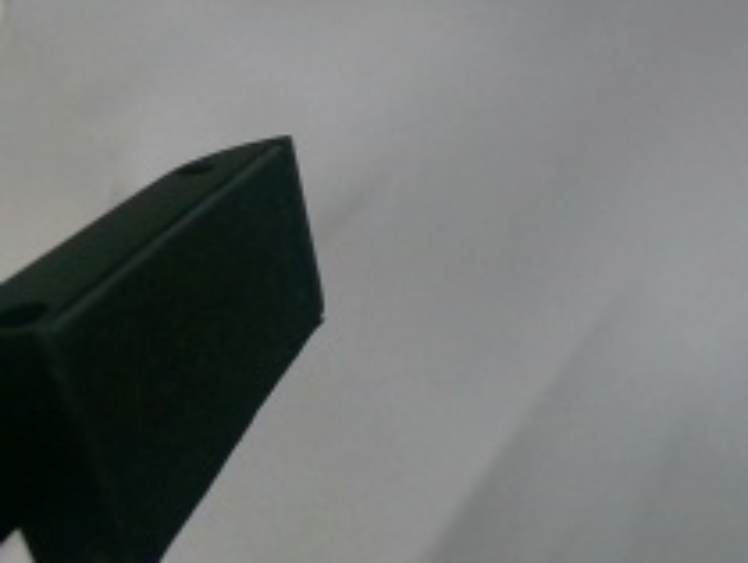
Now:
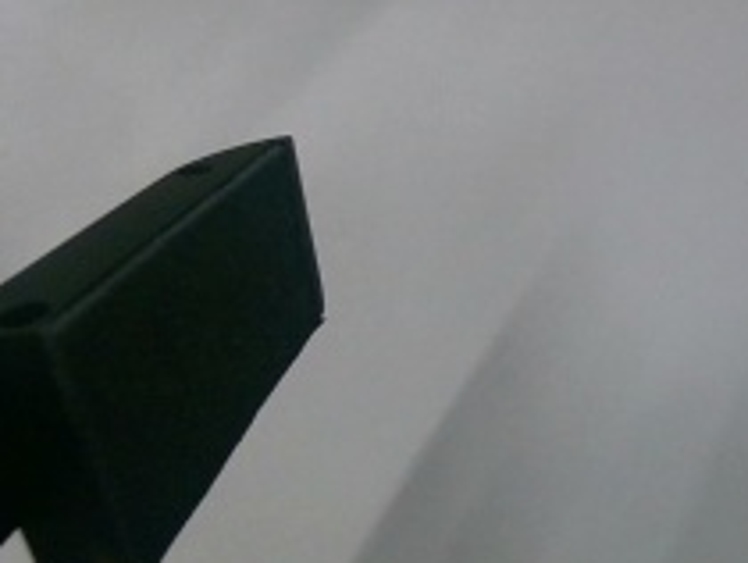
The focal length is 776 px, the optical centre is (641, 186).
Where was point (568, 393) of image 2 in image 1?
[691, 404]
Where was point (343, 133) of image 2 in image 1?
[490, 157]
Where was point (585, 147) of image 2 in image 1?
[708, 183]
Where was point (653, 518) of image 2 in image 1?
out of view
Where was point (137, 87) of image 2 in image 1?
[310, 105]
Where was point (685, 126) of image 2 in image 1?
out of view
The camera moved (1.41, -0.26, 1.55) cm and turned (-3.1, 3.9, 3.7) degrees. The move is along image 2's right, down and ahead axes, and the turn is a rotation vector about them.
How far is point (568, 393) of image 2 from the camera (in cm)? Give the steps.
In image 1: (691, 404)
Lens distortion: small
Without the rotation = (691, 404) rotated by (3.1, -3.9, -3.7) degrees = (650, 357)
Shift in x = 650 - 568 = 82 px
Pixels from centre = 650 - 641 = 9 px
Depth = (focal length * move right - pixels from centre * move ahead) / shift = (776 * 1.41 - 9 * 1.55) / 82 = (1094.16 - 13.95) / 82 = 1080.21 / 82 = 13.2 cm
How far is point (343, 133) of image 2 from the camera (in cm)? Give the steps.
In image 1: (490, 157)
Lens distortion: small
Without the rotation = (490, 157) rotated by (3.1, -3.9, -3.7) degrees = (431, 126)
Shift in x = 431 - 343 = 88 px
Pixels from centre = 431 - 641 = -210 px
Depth = (focal length * move right - pixels from centre * move ahead) / shift = (776 * 1.41 - (-210) * 1.55) / 88 = (1094.16 - (-325.5)) / 88 = 1419.66 / 88 = 16.1 cm
